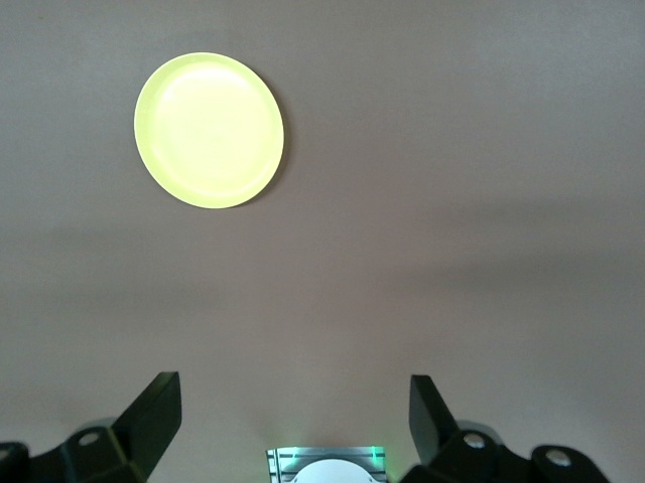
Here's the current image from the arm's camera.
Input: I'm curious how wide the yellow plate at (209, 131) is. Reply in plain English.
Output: I'd put it at 18.5cm.
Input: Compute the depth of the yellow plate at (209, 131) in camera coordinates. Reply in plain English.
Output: The depth is 49.1cm.
